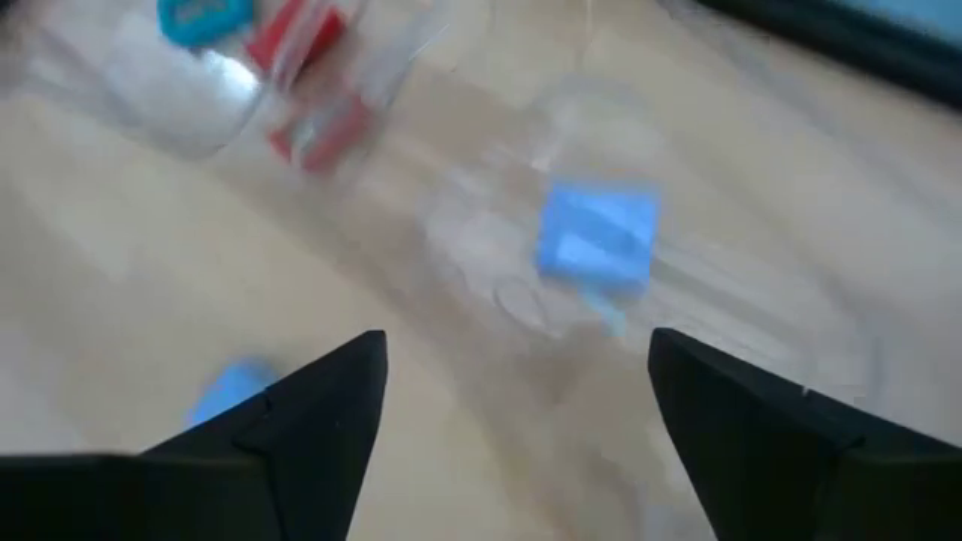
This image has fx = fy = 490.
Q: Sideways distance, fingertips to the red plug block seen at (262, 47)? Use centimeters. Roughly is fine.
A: Left by 15 centimeters.
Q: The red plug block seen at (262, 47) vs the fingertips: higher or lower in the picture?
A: Higher.
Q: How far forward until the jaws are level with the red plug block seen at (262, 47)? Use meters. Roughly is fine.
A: 0.25 meters.
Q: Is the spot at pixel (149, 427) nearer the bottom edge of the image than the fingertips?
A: Yes.
